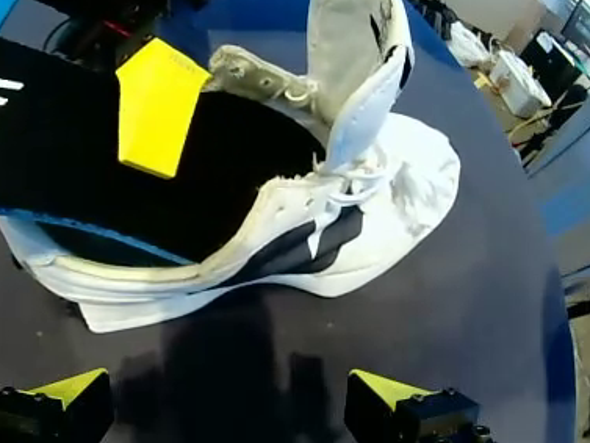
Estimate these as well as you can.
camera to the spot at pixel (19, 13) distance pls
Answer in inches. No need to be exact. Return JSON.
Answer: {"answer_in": 12}
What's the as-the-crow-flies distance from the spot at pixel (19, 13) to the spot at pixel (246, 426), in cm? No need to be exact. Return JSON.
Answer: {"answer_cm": 60}
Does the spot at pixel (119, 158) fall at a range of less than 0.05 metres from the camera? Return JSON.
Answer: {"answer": false}
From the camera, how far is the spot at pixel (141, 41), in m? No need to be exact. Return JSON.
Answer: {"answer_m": 0.09}
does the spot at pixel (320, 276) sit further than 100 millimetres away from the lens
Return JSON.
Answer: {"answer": true}
